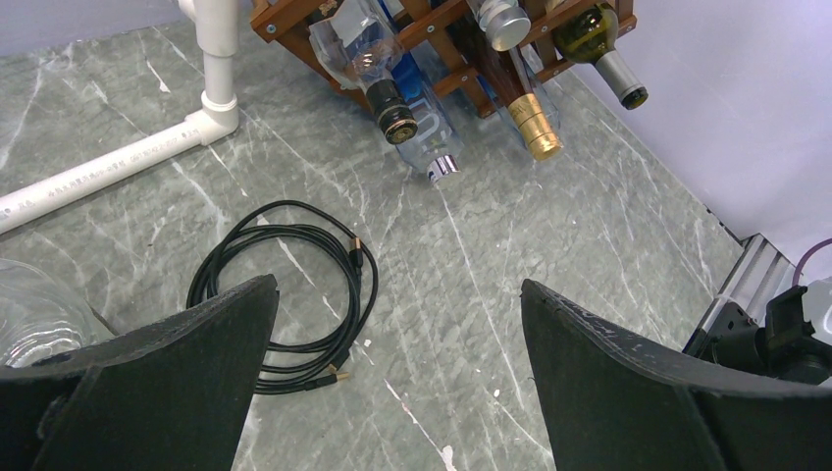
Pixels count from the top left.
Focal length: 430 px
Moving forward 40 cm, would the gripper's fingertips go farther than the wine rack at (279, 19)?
Yes

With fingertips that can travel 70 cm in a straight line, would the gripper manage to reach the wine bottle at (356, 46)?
Yes

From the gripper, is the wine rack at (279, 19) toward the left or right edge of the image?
left

